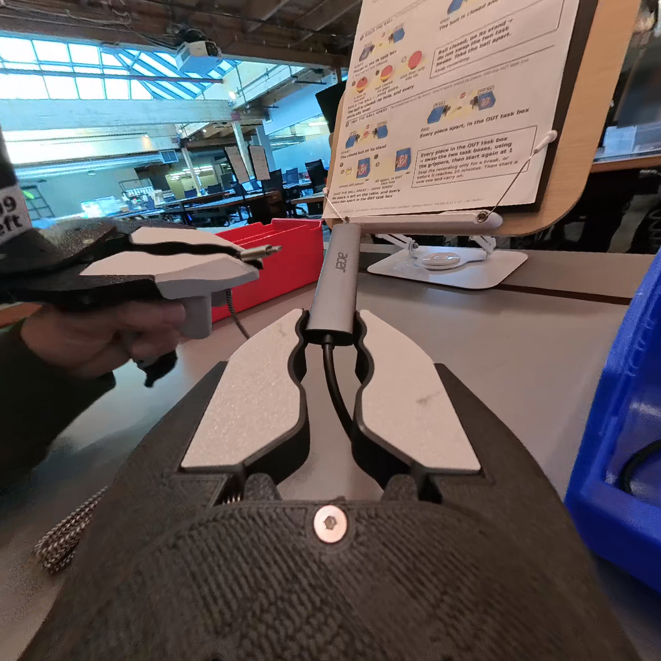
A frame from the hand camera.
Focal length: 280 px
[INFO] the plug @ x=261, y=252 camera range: 16.5cm
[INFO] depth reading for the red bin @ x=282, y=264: 46.3cm
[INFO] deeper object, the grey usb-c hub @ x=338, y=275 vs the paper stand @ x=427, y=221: the paper stand
